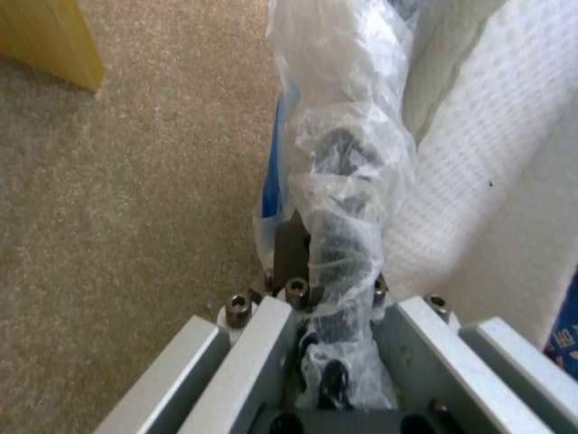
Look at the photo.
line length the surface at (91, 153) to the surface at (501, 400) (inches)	14.4
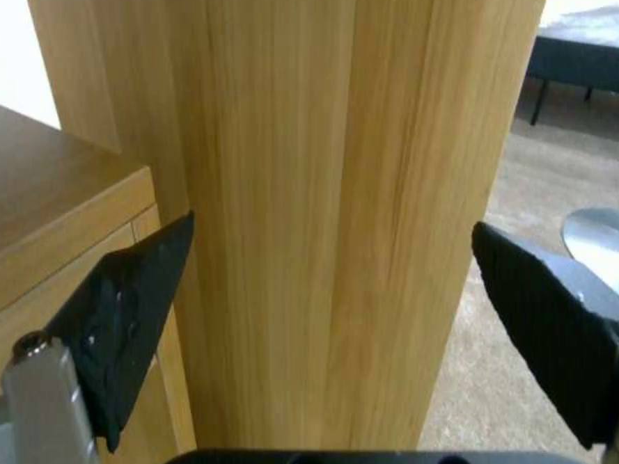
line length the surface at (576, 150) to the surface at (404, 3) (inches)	78.4
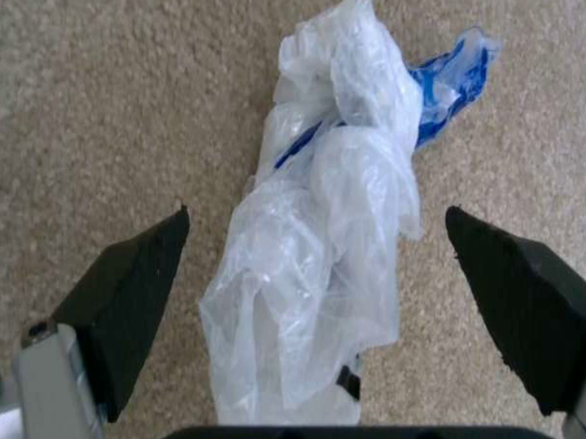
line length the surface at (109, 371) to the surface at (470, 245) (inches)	4.5
